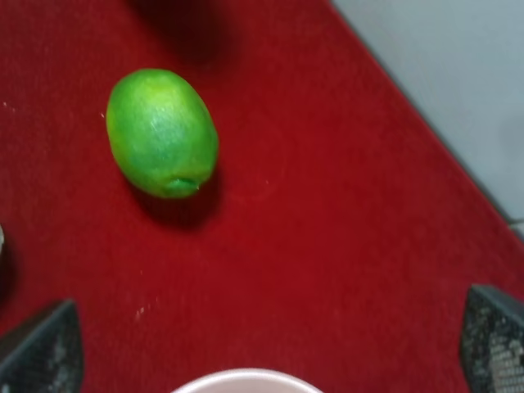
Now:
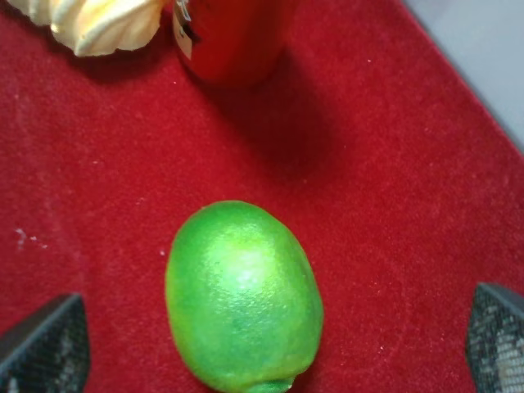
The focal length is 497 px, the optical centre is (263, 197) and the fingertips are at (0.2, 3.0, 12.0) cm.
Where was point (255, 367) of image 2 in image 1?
[171, 164]
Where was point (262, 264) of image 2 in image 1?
[171, 99]
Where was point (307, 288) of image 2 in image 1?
[204, 119]
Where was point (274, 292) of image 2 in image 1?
[180, 116]
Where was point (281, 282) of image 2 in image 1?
[185, 111]
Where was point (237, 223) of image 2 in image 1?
[154, 76]
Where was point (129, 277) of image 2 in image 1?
[79, 132]
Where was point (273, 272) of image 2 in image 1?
[179, 104]
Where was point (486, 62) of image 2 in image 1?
out of view
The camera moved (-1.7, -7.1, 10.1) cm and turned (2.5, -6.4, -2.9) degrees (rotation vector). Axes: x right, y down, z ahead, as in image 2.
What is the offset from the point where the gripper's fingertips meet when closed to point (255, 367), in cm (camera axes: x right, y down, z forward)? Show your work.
Match in image 1: (171, 164)
Lens distortion: small
With the camera's turn undone = (171, 164) rotated by (-2.5, 6.4, 2.9) degrees = (229, 183)
Disparity in y = 183 - 367 = -184 px
Pixels from centre = 183 - 197 = -14 px
Depth = (focal length · move down - pixels from centre · move ahead) / disparity = (497 · (-7.1) - (-14) · 10.1) / (-184) = (-3528.7 - (-141.4)) / (-184) = -3387.3 / (-184) = 18.4 cm
Right of the camera = (x - centre x) · depth / focal length = (255 - 263) · 18.4 / 497 = -0.3 cm
Down from the camera = (y - centre y) · depth / focal length = (367 - 197) · 18.4 / 497 = 6.3 cm
From the fingertips = (right, down, depth) - fingertips = (-0.3, 6.3, 18.4) - (0.2, 3.0, 12.0) = (-0.5, 3.3, 6.4) cm
Between the fingers? no
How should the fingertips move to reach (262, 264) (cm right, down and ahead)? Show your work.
Match in image 1: (171, 99)
Lens distortion: small
With the camera's turn undone = (171, 99) rotated by (-2.5, 6.4, 2.9) degrees = (232, 120)
Disparity in y = 120 - 264 = -144 px
Pixels from centre = 120 - 197 = -77 px
Depth = (focal length · move down - pixels from centre · move ahead) / disparity = (497 · (-7.1) - (-77) · 10.1) / (-144) = (-3528.7 - (-777.7)) / (-144) = -2751 / (-144) = 19.1 cm
Right of the camera = (x - centre x) · depth / focal length = (262 - 263) · 19.1 / 497 = 0.0 cm
Down from the camera = (y - centre y) · depth / focal length = (264 - 197) · 19.1 / 497 = 2.6 cm
From the fingertips = (right, down, depth) - fingertips = (0.0, 2.6, 19.1) - (0.2, 3.0, 12.0) = (-0.2, -0.4, 7.1) cm
Between the fingers? no
